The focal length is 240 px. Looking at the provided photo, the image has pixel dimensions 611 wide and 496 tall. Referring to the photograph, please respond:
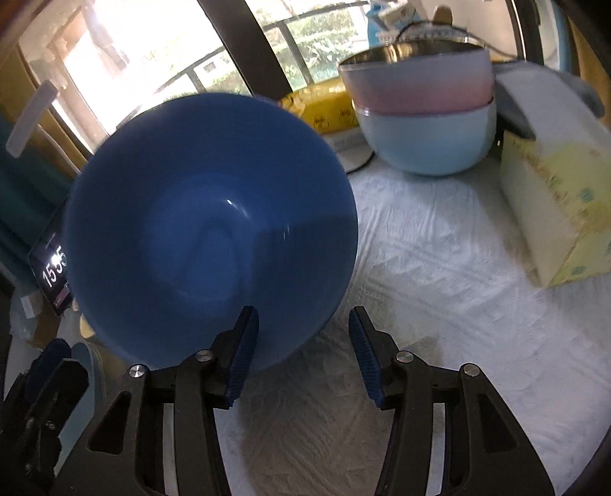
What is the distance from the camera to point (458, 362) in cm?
8.6

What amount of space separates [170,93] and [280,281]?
75.97 inches

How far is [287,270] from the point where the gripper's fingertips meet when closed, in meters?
0.03

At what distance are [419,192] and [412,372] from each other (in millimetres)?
140

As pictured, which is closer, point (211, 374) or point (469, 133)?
point (211, 374)

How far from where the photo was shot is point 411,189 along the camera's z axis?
16.8 centimetres

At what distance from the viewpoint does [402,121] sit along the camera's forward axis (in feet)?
0.39

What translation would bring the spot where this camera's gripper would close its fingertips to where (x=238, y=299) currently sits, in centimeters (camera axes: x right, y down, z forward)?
(-4.2, -0.5, 1.3)

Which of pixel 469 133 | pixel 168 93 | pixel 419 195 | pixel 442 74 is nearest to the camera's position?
pixel 442 74

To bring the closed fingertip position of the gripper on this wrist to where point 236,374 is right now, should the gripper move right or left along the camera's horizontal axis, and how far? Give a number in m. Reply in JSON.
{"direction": "left", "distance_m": 0.025}

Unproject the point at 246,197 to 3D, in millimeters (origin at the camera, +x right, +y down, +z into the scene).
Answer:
(-36, -34, 148)

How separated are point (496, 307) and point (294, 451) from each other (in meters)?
0.13

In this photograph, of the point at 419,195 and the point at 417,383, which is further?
the point at 419,195

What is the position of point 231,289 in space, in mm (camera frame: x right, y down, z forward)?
(-45, 25, 144)

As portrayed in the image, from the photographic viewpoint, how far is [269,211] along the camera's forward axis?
0.481 feet

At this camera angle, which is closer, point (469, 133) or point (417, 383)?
point (417, 383)

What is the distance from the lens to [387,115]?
0.403ft

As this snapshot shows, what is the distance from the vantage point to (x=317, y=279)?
0.12 meters

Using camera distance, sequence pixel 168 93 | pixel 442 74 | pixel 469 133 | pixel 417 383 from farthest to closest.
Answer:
pixel 168 93 > pixel 469 133 > pixel 442 74 > pixel 417 383

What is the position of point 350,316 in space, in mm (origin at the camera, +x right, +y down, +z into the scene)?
(24, 33, 111)

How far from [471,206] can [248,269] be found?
16.1 centimetres

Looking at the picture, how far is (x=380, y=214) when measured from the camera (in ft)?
0.54

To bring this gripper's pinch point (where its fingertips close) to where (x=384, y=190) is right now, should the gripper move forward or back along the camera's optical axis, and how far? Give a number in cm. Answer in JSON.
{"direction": "forward", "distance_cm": 5.1}

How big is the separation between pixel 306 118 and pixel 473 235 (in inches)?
7.68

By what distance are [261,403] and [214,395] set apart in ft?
0.22

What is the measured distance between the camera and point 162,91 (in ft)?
4.08

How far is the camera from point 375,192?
0.18 metres
